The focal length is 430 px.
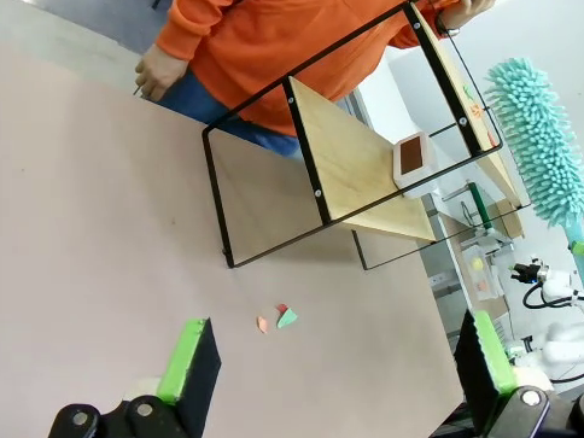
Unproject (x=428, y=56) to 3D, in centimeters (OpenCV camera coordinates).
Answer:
(14.6, -17.8, 43.4)

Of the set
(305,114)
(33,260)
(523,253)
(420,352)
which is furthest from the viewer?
(523,253)

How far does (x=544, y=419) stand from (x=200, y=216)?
512 millimetres

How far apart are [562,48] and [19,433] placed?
3647mm

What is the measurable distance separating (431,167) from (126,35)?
1800mm

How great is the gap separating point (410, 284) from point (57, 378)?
90.4cm

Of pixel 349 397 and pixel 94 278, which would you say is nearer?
pixel 94 278

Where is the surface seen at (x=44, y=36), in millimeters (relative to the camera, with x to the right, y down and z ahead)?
(-1042, -745, 1497)

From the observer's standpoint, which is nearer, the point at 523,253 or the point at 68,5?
the point at 68,5

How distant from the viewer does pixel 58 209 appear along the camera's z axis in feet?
1.295

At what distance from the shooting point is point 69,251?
38.7cm

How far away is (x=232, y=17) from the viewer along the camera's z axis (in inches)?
24.92

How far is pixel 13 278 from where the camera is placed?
1.077ft

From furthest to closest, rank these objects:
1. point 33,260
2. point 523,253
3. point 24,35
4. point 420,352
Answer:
point 523,253 > point 24,35 > point 420,352 > point 33,260

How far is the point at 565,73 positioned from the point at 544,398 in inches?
151.31

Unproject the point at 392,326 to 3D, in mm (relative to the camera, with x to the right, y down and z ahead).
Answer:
(212, 229, 888)

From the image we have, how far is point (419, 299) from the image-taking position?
1.073 meters

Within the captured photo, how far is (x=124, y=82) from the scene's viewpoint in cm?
182.5

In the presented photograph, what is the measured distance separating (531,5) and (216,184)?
8.931 ft

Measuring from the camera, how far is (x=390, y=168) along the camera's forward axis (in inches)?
29.48

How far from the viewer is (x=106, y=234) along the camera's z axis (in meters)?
0.433

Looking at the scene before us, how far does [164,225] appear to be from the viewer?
19.91 inches

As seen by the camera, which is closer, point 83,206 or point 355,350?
point 83,206
